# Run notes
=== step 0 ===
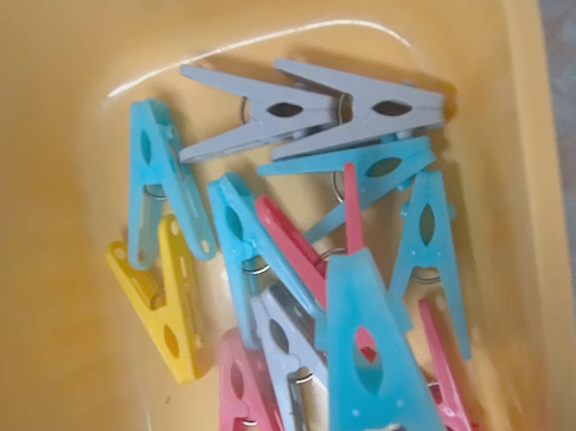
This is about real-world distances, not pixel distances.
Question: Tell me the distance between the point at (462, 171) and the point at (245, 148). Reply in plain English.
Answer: That's roughly 7.2 cm.

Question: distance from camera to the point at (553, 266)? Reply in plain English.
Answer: About 7.8 cm from the camera.

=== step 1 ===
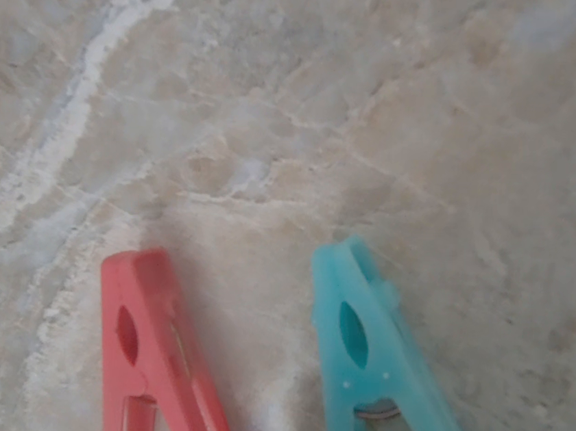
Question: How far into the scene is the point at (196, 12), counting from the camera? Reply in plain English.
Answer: Close to 10.1 cm.

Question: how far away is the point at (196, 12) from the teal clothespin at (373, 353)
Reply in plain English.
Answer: Roughly 7.4 cm in a straight line.

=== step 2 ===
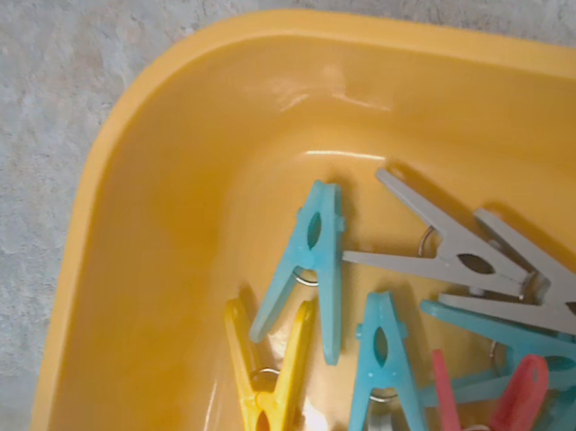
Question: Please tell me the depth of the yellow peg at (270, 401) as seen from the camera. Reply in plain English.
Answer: Close to 15.2 cm.

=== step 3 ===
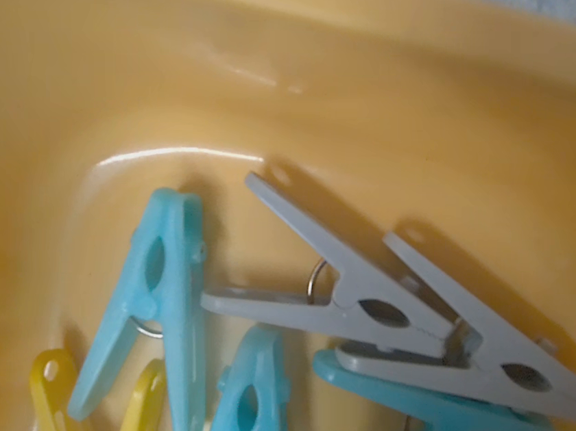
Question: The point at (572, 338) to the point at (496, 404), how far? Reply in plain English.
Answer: Close to 2.4 cm.

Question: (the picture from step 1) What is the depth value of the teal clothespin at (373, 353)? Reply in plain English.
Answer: The camera is 8.1 cm from the teal clothespin at (373, 353).

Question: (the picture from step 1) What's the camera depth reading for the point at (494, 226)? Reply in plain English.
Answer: About 8.3 cm.

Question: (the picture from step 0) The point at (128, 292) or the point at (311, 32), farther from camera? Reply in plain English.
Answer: The point at (128, 292), it's more distant.

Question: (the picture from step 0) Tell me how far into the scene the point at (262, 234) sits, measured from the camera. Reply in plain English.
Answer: Somewhere near 15.2 cm.

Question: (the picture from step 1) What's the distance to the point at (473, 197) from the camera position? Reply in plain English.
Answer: About 8.4 cm from the camera.

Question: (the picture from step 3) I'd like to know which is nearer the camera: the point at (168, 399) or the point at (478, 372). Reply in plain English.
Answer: Going with the point at (478, 372).

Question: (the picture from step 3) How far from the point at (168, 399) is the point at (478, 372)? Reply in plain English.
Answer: It comes to 7.4 cm.

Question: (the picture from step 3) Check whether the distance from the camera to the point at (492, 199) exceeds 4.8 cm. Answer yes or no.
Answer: Yes

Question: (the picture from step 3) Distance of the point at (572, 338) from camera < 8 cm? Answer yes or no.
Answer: No

